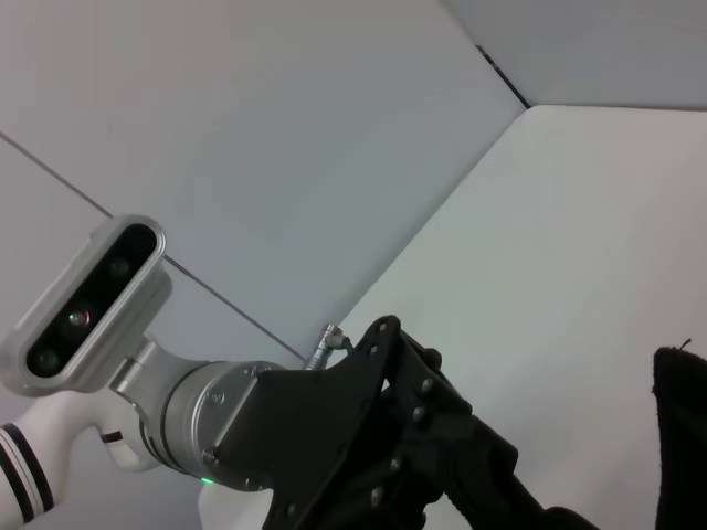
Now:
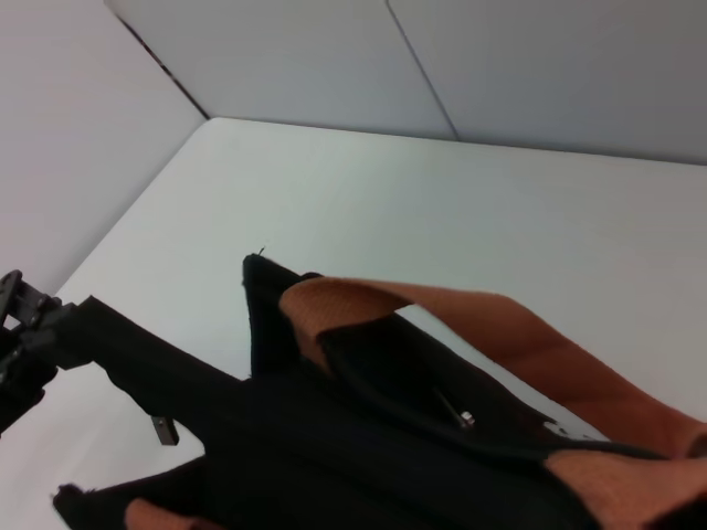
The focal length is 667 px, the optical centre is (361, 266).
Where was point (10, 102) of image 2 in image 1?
[345, 98]
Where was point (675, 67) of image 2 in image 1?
out of view
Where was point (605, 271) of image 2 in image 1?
out of view
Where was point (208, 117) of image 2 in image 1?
[528, 105]
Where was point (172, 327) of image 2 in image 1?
[492, 332]
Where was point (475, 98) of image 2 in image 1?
out of view
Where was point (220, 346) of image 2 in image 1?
[547, 360]
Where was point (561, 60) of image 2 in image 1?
out of view
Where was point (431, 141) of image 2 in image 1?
out of view
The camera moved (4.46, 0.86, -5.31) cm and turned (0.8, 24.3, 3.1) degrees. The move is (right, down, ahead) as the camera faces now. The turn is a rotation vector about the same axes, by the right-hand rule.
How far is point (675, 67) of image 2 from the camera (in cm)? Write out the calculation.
In image 1: out of view, so can't triangulate
Estimated depth ≈ 39.9 cm
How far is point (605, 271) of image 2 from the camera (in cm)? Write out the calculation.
In image 1: out of view, so can't triangulate
Estimated depth ≈ 43.5 cm
